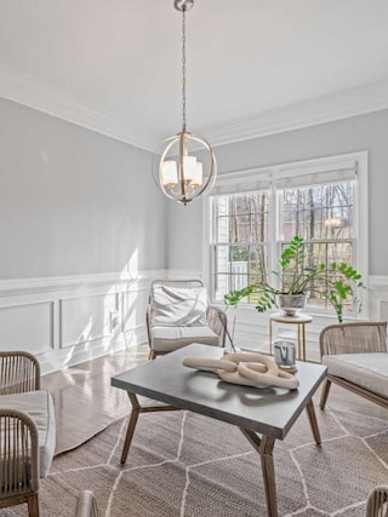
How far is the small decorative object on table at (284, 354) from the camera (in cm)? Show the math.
Opposite edges: (284, 339), (285, 370)
True size ≈ 18.6 cm
Apparent size = √((285 - 284)² + (370 - 339)²) = 31 px
Focal length ≈ 370 px
Distance = focal length · true size / apparent size = 370 · 18.6 / 31 = 222.0 cm
